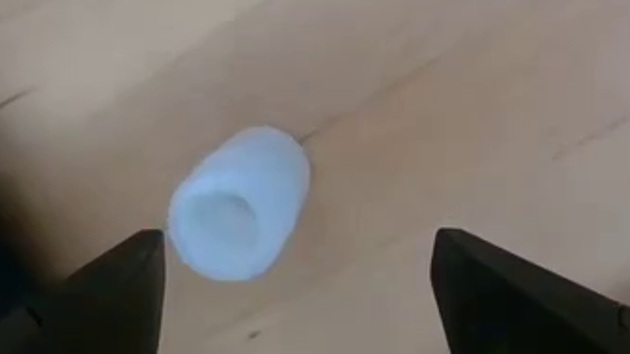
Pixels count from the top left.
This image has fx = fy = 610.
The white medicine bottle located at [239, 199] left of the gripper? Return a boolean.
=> True
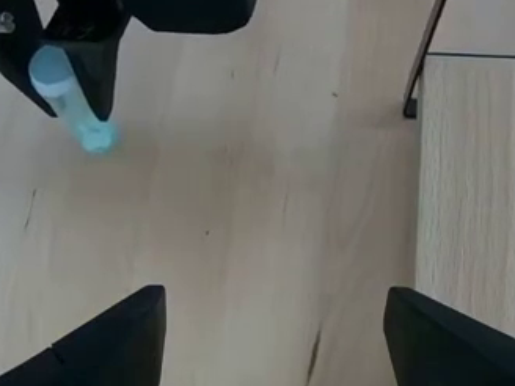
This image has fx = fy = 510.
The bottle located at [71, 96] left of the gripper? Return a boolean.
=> True
